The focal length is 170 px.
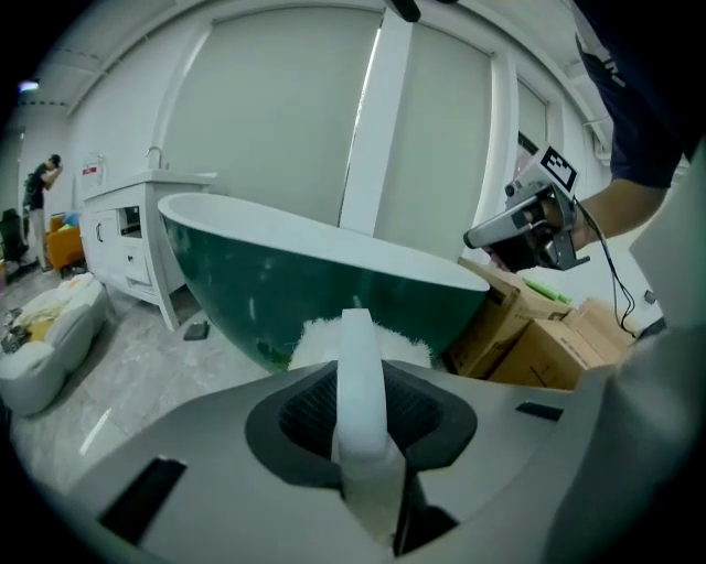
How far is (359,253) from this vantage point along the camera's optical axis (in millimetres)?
882

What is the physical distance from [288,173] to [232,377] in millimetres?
1126

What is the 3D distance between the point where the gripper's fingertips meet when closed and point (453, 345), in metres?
0.834

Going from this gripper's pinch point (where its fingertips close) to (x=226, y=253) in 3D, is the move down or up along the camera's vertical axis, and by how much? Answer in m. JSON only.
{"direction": "up", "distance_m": 0.105}

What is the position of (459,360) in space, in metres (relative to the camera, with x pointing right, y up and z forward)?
(0.493, -0.375, 0.665)

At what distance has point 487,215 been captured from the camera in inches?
37.98

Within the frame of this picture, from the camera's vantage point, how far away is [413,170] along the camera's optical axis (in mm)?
931

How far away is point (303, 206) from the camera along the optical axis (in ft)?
3.209

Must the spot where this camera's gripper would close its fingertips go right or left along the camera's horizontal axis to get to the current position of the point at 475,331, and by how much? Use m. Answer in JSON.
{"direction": "right", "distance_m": 0.523}

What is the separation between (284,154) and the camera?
0.838 meters

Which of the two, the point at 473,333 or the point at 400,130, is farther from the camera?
the point at 400,130

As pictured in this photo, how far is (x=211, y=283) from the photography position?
0.967ft

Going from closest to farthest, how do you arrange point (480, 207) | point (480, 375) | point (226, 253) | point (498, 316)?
point (226, 253)
point (498, 316)
point (480, 375)
point (480, 207)

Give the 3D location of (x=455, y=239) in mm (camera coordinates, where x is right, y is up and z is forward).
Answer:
(758, 317, 1129)

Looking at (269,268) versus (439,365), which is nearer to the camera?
(269,268)

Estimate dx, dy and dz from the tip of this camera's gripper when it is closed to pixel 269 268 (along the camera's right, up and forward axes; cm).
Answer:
(-16.6, 7.8, 18.0)

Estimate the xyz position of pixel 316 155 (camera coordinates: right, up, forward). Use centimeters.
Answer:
(-23.5, 76.8, 86.1)

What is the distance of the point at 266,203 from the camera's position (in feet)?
3.105

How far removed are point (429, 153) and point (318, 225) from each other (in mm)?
881

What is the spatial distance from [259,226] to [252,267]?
570 mm

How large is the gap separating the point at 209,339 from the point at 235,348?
16.7cm

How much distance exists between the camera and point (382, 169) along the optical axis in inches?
31.68

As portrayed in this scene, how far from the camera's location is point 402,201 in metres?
1.008

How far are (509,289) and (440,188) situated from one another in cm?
81.7

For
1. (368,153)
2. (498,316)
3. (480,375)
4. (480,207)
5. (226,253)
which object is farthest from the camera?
(480,207)

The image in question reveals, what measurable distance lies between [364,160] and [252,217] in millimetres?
654
